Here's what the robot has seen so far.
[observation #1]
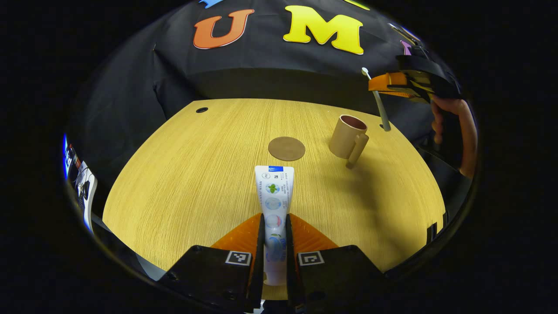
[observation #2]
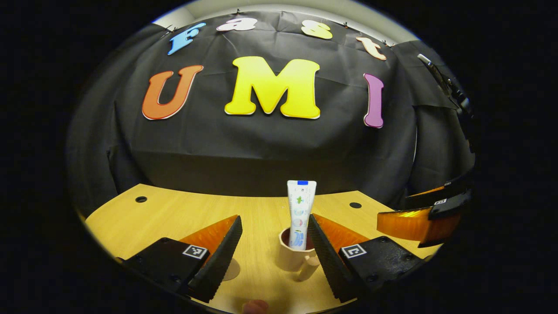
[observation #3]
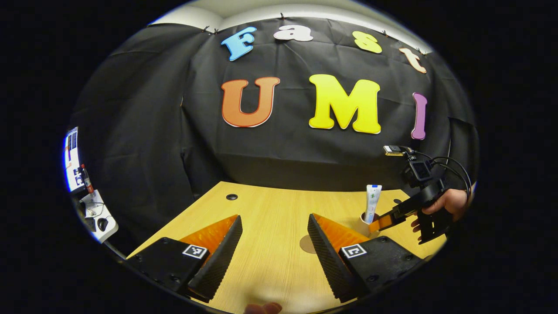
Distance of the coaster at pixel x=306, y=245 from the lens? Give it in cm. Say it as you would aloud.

Thirty centimetres

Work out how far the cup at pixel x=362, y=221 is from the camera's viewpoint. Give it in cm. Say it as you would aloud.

Twenty-nine centimetres

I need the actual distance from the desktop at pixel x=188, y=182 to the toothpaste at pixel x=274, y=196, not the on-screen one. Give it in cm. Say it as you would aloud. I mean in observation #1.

Nineteen centimetres

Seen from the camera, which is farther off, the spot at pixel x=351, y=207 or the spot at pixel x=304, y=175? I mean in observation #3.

The spot at pixel x=304, y=175

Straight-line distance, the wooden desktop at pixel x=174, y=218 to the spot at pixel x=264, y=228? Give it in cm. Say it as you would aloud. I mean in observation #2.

Twenty-four centimetres

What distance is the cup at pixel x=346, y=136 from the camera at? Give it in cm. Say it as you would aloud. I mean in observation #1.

Twenty-seven centimetres

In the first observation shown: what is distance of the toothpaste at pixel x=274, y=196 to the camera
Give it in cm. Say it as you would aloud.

Thirteen centimetres

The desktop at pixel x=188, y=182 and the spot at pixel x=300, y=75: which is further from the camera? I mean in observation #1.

The spot at pixel x=300, y=75

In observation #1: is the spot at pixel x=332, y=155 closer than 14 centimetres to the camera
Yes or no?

No

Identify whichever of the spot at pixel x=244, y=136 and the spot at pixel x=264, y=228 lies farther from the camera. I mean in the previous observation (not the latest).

The spot at pixel x=244, y=136

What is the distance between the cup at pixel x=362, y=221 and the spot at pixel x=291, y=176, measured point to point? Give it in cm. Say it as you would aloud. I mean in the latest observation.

Thirty-seven centimetres

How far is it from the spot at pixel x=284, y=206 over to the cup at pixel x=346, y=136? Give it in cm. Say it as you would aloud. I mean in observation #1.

Twenty-three centimetres

